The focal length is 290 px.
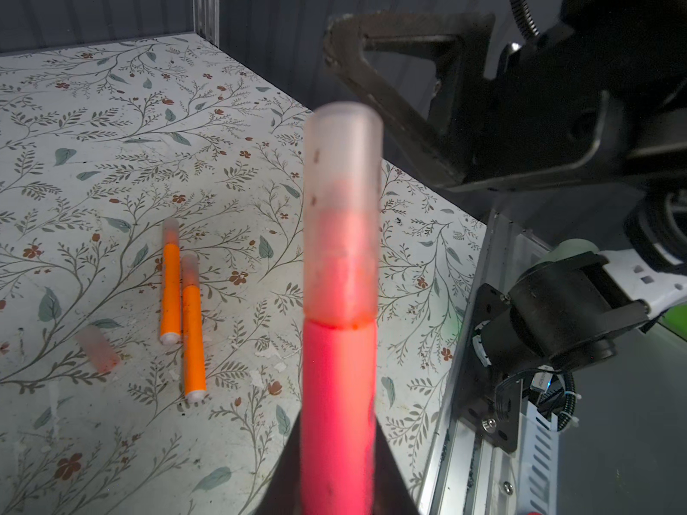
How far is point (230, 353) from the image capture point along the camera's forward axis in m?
0.266

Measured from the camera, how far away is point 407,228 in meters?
0.458

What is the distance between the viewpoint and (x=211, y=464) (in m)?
0.216

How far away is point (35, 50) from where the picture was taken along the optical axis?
0.427 metres

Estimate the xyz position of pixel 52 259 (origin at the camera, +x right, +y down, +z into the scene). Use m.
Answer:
(-0.270, 0.001, 0.258)

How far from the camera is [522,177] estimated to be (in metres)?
0.108

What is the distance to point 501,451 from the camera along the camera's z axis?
299mm

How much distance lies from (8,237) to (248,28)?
58.0cm

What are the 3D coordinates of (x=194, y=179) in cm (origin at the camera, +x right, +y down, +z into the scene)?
(-19.5, -9.6, 37.1)

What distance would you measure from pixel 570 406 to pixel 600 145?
384mm

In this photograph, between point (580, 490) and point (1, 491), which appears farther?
point (580, 490)

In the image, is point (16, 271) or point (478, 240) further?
point (478, 240)

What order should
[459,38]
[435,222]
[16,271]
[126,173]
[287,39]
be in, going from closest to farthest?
[459,38], [16,271], [126,173], [435,222], [287,39]

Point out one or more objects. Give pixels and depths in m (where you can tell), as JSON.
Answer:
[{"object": "pink-red pen", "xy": [339, 401]}, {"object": "orange pens", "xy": [170, 290], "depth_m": 0.266}]

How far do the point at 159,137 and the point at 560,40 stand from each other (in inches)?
17.61

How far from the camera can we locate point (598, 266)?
26.3cm

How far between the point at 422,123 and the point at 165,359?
26.1cm

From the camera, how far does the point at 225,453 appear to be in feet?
0.728
